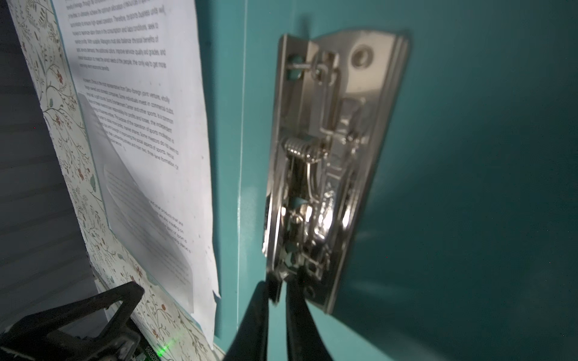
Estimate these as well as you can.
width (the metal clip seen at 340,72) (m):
0.035
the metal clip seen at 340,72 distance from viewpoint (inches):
2.3
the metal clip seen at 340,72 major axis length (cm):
8.5
